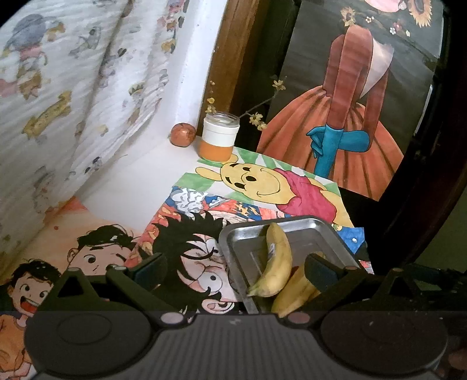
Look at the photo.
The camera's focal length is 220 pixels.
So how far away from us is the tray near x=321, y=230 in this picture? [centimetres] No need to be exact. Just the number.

36

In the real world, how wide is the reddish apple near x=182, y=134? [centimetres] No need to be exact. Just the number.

6

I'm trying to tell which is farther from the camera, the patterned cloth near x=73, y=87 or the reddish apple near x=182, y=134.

reddish apple

